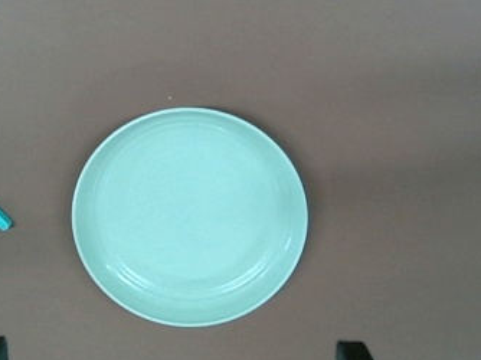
Operator: How much is the width of the blue plate? [centimetres] Digits only.
Robot: 19.8
